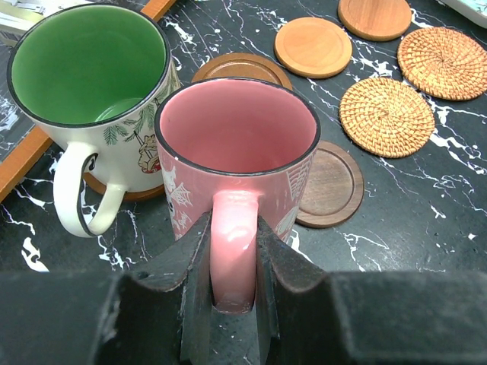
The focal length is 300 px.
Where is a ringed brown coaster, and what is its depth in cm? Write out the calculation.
Pixel: (386, 117)
Edges: (343, 96), (428, 138)
Span in pixels = √((428 - 343)² + (138 - 96)²) = 95 px
Physical span ≈ 9.6 cm
Distance from the camera = focal length × physical span / span in pixels = 300 × 9.6 / 95 = 30.3 cm
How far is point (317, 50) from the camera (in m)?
0.342
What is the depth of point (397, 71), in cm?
34.1
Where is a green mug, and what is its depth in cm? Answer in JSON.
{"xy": [92, 74], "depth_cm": 24.8}
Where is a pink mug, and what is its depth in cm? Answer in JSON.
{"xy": [239, 138], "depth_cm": 19.6}
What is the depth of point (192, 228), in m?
0.122
